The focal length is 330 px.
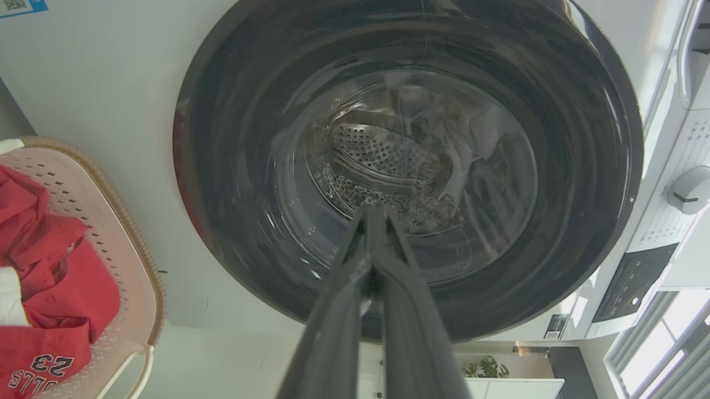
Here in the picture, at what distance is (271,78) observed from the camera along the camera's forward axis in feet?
1.025

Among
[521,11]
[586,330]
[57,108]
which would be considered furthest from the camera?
[586,330]

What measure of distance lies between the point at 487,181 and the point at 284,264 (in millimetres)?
283

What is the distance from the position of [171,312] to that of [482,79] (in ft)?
2.081

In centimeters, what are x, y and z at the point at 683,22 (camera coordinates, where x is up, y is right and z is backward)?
(15.0, 27.7, -25.4)

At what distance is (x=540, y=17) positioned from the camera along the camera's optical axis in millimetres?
245

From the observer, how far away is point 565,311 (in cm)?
45.5

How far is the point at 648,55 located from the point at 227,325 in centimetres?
68.9

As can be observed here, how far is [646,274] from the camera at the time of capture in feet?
1.432

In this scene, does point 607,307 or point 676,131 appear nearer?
point 676,131

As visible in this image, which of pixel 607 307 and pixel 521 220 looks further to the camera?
pixel 607 307

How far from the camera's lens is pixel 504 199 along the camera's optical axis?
1.206 feet

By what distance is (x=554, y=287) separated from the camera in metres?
0.376

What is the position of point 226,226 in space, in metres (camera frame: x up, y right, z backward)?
(-0.033, -0.156, -0.409)

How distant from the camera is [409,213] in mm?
432

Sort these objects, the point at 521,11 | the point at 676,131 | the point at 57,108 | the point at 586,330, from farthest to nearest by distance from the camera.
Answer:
the point at 586,330, the point at 57,108, the point at 676,131, the point at 521,11

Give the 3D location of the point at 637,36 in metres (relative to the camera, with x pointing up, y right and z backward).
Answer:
(0.141, 0.242, -0.264)

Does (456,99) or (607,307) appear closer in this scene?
(456,99)

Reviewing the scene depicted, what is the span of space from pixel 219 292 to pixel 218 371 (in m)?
0.476

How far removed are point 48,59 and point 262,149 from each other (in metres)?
0.251

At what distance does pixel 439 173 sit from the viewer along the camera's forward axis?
39.3 centimetres

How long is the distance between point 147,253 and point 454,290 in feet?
1.318

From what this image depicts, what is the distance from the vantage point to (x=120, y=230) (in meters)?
0.405
